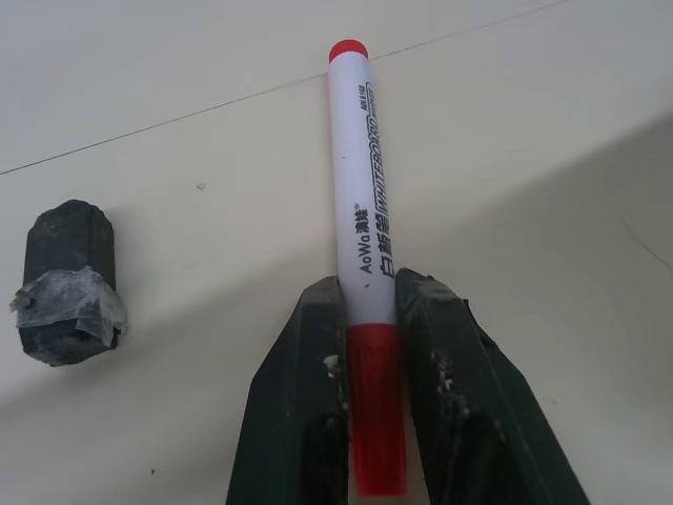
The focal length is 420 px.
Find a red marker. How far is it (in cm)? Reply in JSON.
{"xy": [363, 221], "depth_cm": 10.3}
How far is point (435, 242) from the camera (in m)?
0.11
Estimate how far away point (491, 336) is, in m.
0.10
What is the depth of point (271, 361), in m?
0.07
